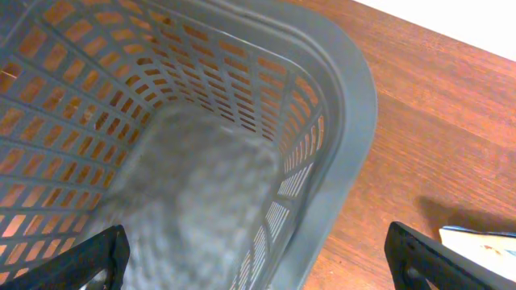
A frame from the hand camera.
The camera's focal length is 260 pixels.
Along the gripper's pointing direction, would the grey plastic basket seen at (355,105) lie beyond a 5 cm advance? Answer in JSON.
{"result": true}
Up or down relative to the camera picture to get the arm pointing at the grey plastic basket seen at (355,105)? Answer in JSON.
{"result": "up"}
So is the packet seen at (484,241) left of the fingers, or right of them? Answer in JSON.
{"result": "right"}
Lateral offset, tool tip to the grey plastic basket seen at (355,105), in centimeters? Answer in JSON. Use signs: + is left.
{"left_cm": -5.4}
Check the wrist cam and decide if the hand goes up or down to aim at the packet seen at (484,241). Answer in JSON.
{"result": "down"}
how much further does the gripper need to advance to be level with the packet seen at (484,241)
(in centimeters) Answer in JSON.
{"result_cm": 20.0}
